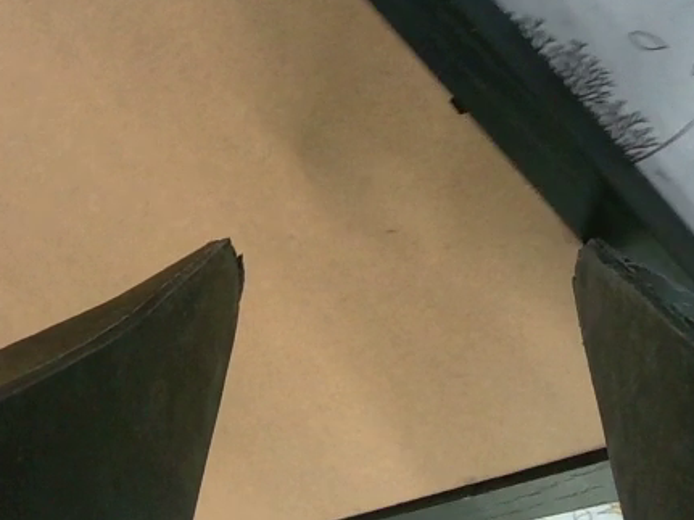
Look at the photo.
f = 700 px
[request] Lateral offset, tool tip to the plain brown board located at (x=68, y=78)?
Options: left by 10.3 cm | right by 10.3 cm
[reply] left by 10.3 cm
[request] gripper pushed 10 cm where it points... still short of the plain brown board?
Options: Yes | No
[reply] No
